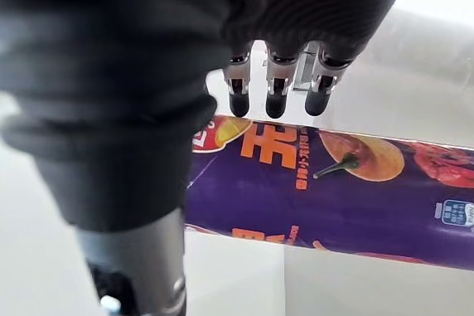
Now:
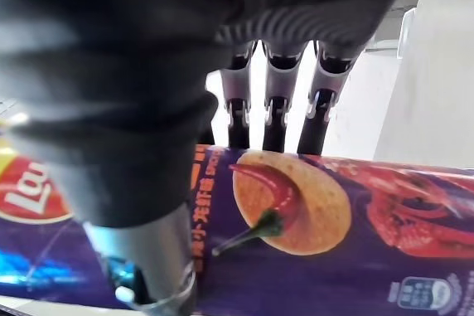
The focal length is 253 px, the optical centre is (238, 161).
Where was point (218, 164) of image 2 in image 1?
moved
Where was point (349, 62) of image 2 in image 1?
on the gripper
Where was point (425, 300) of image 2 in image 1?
moved
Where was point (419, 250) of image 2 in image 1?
moved
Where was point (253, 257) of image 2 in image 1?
moved
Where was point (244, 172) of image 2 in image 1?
moved
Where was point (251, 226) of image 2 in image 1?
moved
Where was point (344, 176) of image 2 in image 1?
moved
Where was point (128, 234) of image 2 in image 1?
moved
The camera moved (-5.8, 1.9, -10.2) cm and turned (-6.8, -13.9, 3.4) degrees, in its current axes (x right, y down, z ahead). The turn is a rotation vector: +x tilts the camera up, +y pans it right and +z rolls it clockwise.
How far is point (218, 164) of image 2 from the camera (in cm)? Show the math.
Match in image 1: it moved, so can't triangulate
Depth by eye ≈ 10.1 cm
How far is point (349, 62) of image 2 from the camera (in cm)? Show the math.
Match in image 1: it moves with the camera, so can't triangulate
Depth by eye ≈ 11.2 cm
